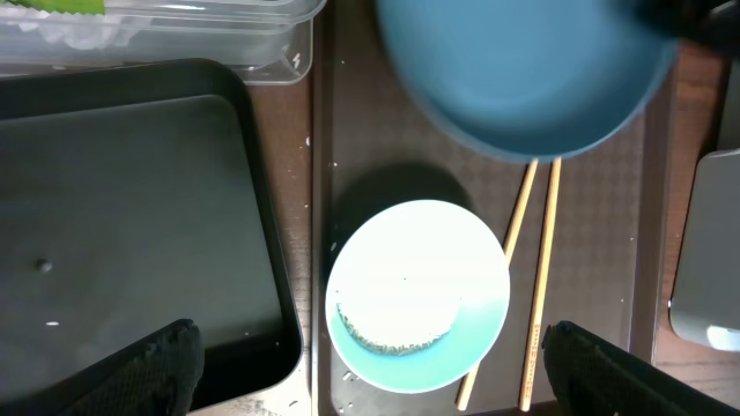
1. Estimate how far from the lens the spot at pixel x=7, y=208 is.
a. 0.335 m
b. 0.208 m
b.
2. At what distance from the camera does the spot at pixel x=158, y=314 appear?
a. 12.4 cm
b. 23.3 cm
b.
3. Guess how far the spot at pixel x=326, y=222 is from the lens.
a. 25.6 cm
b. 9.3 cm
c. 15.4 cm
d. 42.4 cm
a.
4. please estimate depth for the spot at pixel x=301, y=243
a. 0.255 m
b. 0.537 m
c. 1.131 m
a.
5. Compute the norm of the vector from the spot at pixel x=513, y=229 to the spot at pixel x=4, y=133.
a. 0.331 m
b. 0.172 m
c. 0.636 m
a.
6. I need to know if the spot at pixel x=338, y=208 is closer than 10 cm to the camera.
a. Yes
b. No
b.
